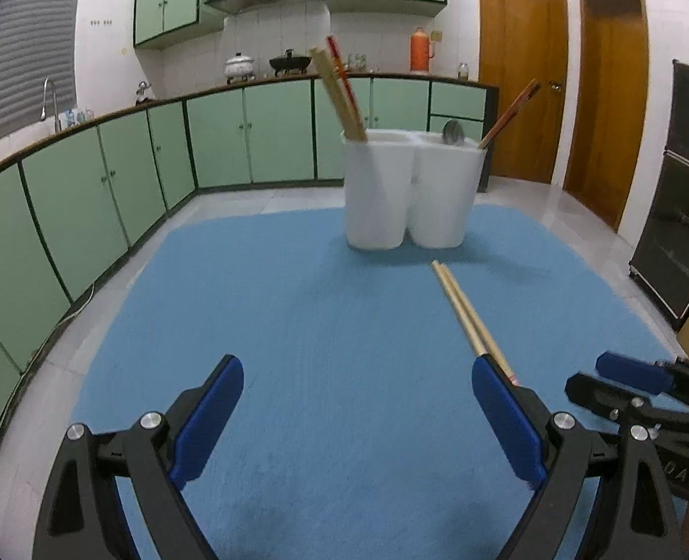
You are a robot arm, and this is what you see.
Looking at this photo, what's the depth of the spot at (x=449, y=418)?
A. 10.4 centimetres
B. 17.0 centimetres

B. 17.0 centimetres

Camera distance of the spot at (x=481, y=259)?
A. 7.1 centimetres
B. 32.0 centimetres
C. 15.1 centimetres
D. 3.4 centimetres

B. 32.0 centimetres

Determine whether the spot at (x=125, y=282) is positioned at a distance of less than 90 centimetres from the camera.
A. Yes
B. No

B. No

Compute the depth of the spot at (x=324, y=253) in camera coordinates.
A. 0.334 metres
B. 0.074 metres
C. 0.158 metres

A. 0.334 metres

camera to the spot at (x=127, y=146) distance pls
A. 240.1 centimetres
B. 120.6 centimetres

B. 120.6 centimetres

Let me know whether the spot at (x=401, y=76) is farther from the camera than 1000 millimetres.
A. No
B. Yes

B. Yes

